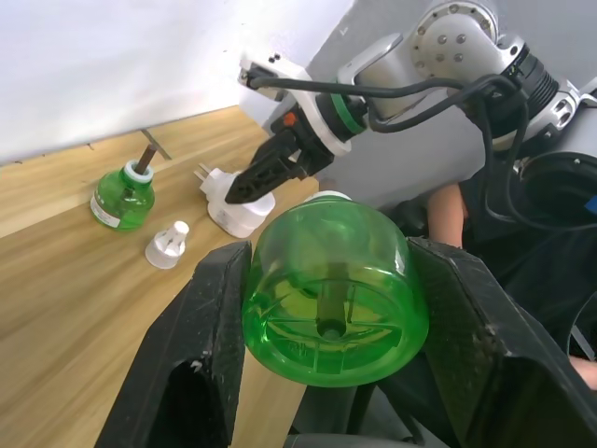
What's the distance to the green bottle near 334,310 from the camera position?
Approximately 8.2 centimeters.
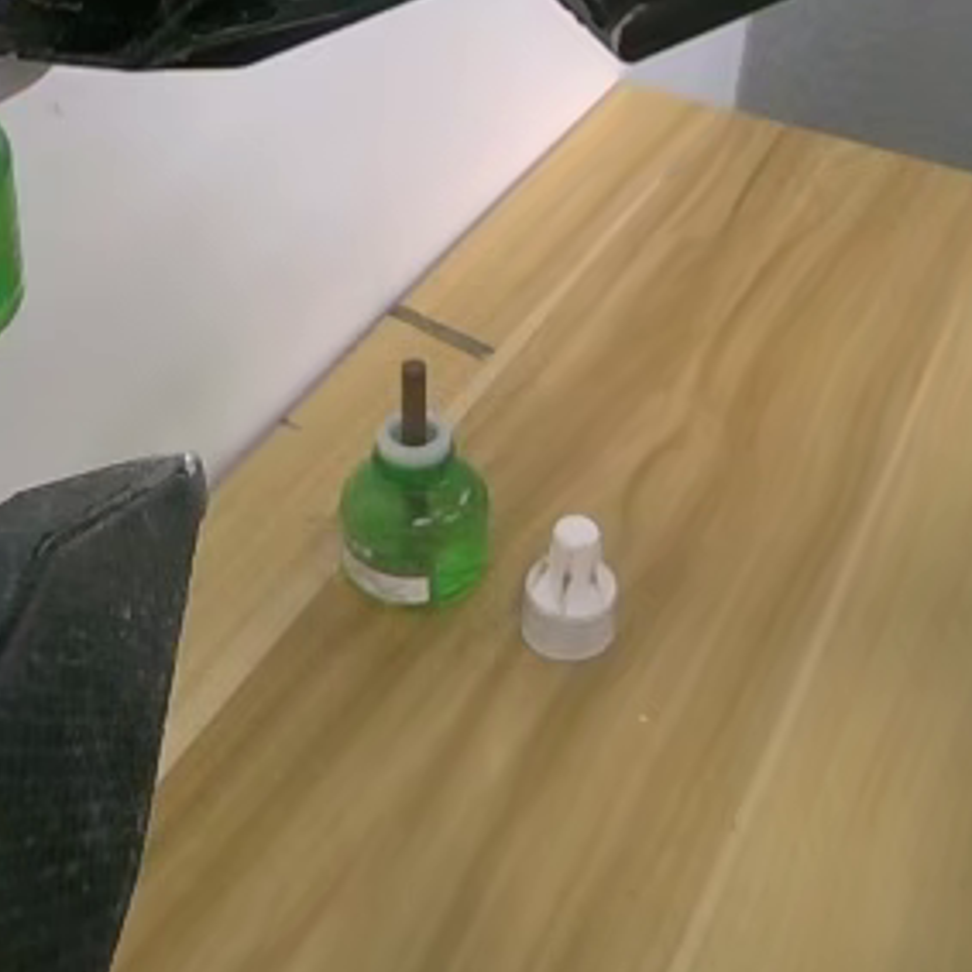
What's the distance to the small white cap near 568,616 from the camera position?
Approximately 39.0 centimeters.
